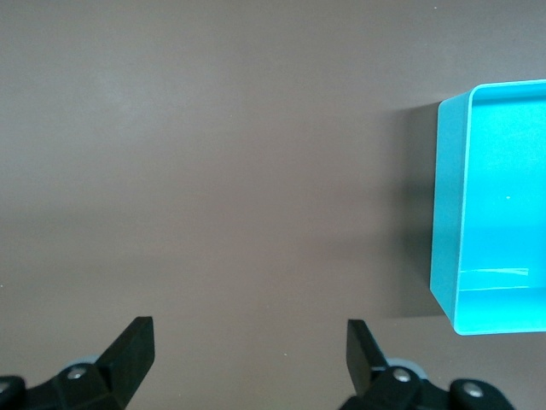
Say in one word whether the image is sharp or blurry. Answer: Sharp
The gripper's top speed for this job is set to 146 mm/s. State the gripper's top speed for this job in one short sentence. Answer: The gripper's top speed is 146 mm/s.
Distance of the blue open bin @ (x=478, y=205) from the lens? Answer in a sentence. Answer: From where the picture was taken, the blue open bin @ (x=478, y=205) is about 50.0 cm away.
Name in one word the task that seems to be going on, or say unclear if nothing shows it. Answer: Unclear
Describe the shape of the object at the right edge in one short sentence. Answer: It is a rectangular, open container with rounded corners.
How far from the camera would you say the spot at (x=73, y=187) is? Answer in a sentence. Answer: In this image, the depth of the spot at (x=73, y=187) is roughly 51.5 cm.
